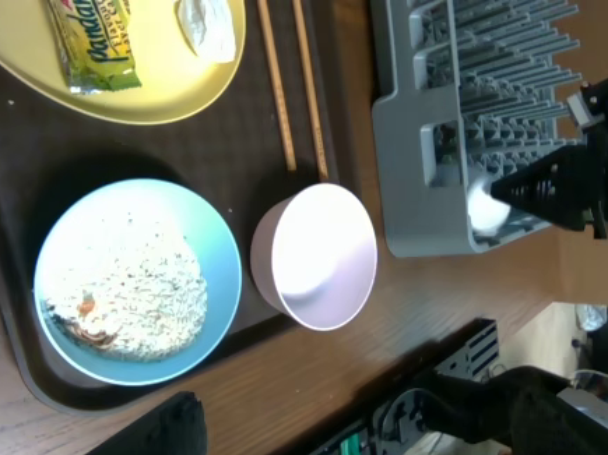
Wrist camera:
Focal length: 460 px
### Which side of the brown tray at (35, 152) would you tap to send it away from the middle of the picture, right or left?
right

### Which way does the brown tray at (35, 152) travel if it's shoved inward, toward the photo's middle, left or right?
right

